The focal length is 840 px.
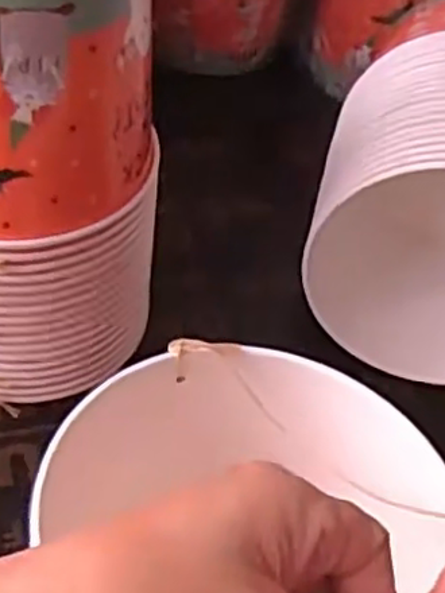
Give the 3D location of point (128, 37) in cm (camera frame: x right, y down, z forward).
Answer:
(-4.4, -12.2, 38.7)

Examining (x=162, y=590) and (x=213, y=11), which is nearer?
(x=162, y=590)

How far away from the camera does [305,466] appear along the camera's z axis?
13.88 inches

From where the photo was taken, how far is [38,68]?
1.182 ft

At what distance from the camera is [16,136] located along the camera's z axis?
378 millimetres

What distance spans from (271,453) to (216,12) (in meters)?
0.501

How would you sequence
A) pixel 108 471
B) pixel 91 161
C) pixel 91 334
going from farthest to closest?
pixel 91 334 → pixel 91 161 → pixel 108 471

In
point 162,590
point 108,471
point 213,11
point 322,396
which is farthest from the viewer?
point 213,11

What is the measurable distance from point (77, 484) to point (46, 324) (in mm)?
164

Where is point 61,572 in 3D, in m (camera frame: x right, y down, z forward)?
(-0.045, 0.076, 0.231)

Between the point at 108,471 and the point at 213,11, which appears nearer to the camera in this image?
the point at 108,471

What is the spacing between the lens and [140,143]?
439 mm

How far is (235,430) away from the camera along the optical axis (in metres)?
0.360

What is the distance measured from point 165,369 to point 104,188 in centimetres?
11.2

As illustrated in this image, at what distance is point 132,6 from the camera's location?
1.244 feet

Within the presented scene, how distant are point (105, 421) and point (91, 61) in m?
0.161

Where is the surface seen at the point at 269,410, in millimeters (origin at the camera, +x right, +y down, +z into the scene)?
(19, 49, 366)

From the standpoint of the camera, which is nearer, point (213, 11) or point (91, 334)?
point (91, 334)

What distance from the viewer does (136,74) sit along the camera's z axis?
1.329 ft

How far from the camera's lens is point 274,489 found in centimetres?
25.1

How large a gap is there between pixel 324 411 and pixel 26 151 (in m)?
0.179

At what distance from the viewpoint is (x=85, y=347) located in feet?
1.666

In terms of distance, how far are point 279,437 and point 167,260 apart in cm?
26.2
